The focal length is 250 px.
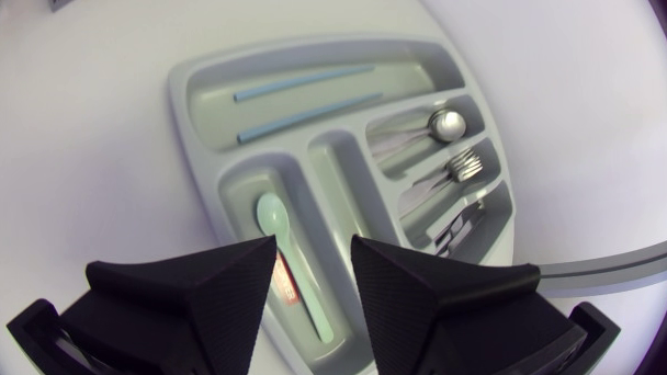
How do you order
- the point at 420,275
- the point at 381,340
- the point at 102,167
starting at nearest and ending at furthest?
1. the point at 420,275
2. the point at 381,340
3. the point at 102,167

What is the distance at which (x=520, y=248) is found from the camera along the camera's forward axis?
0.474 meters

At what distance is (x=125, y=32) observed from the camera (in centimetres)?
17.9

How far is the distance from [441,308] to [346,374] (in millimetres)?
223

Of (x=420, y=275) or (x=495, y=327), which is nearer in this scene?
(x=495, y=327)

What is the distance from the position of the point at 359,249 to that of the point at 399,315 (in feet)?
0.149

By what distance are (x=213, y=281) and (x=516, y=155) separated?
62.4cm

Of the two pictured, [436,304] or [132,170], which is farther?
[132,170]

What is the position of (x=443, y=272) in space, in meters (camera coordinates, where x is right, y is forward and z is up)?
(0.033, 0.066, -0.025)

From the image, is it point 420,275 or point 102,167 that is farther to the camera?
point 102,167

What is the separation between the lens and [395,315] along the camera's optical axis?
7.6cm

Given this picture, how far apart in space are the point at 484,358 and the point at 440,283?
0.082 ft

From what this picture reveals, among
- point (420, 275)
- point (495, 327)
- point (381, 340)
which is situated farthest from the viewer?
point (381, 340)

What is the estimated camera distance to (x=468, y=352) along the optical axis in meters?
0.037

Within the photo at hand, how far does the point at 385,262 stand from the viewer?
86mm

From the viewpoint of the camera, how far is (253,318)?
0.318 ft

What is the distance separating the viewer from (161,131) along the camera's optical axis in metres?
0.199

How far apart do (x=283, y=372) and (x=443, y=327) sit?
230 mm

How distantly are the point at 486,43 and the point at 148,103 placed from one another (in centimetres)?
64.9

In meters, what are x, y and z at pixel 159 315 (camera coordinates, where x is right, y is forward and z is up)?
(-0.040, 0.043, -0.031)

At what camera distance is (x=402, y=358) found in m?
0.069

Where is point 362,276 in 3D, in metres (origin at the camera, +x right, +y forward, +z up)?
(0.014, 0.111, -0.042)

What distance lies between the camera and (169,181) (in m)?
0.199
